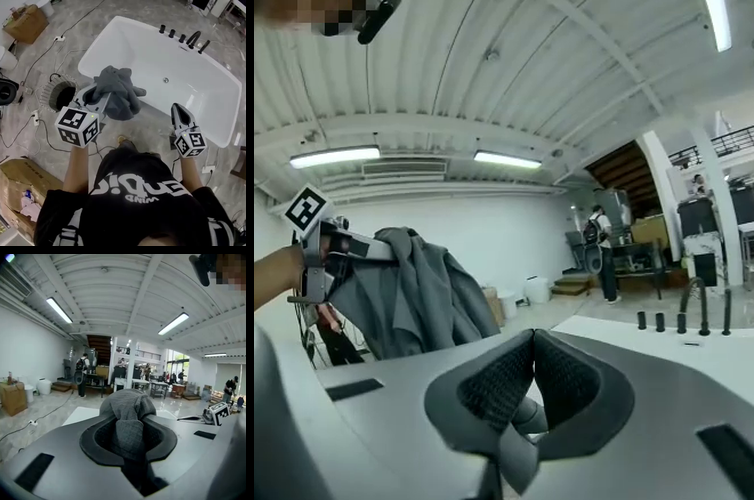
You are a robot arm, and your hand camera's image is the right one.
Which one is deeper in the image, the spot at [607, 289] or the hanging cloth at pixel [417, 291]?
the spot at [607, 289]

How long would a straight line from the spot at [607, 289] to the hanging cloth at pixel [417, 291] be?
Straight line: 9.2 feet.

In the actual world, the spot at [485, 160] is how far from the spot at [569, 169]?
approx 7.0 feet

